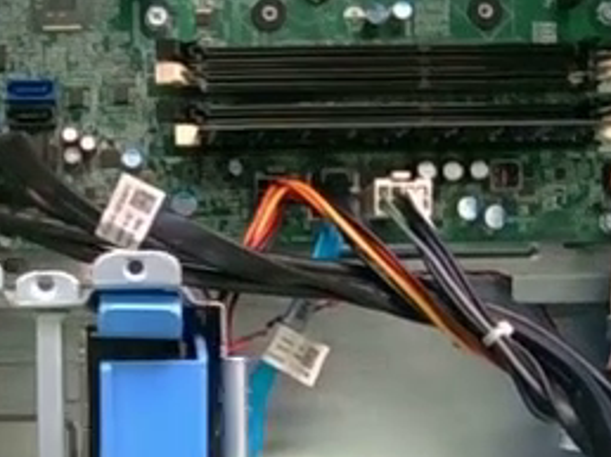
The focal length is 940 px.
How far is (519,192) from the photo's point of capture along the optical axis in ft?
1.124

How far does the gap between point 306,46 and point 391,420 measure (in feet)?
0.449

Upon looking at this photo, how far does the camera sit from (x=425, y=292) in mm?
278

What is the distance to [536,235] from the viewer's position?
0.343 metres

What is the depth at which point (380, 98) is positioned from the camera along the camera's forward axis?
1.100 ft

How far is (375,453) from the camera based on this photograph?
345 mm

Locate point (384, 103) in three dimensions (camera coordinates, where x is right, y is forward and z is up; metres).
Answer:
(0.026, 0.334, 0.042)

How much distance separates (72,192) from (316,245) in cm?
8.8

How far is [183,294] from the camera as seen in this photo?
188mm

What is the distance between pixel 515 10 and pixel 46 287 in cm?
22.2

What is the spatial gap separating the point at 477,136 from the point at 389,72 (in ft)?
0.120

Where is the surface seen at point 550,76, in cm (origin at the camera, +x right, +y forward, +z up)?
(8.2, 34.1, 5.0)

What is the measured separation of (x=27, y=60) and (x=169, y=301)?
168 millimetres

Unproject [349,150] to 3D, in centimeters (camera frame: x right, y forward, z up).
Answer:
(1.4, 32.9, 2.6)

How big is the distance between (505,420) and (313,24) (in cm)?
15.8

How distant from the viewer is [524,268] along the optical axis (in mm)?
348

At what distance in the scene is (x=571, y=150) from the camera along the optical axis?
1.135ft

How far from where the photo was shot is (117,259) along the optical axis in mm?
181
